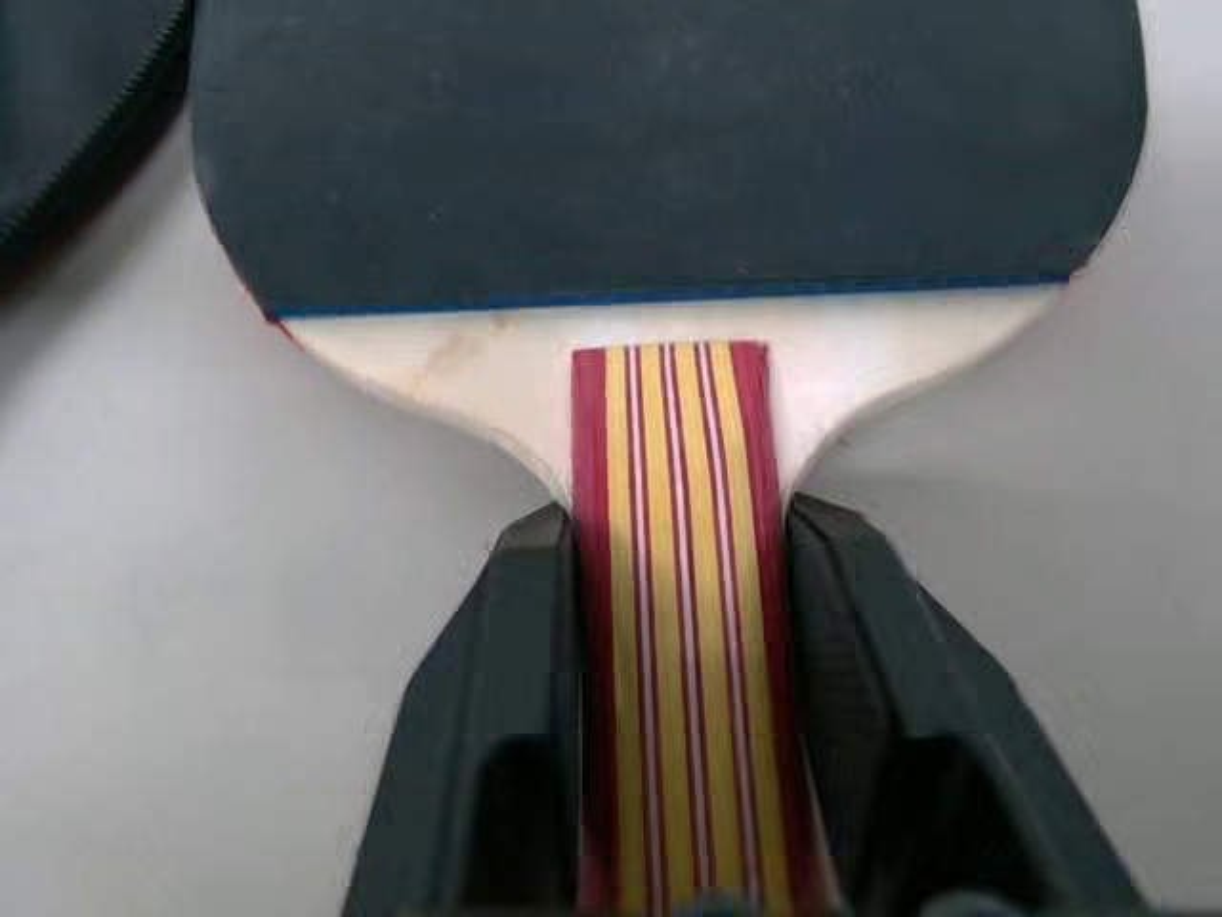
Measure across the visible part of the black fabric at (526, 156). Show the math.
True span ≈ 13.3 cm
Opposite edges: (197, 156), (1137, 156)
Span in the image = 1137 - 197 = 940 px
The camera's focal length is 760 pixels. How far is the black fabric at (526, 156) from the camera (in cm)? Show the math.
Distance from the camera = focal length * true span / span in the image = 760 * 13.3 / 940 = 10.8 cm
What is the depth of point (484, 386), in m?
0.100
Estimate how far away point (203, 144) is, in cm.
10.7
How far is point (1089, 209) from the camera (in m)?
0.102
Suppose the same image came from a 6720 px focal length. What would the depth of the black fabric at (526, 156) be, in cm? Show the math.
Distance from the camera = focal length * true span / span in the image = 6720 * 13.3 / 940 = 95.1 cm
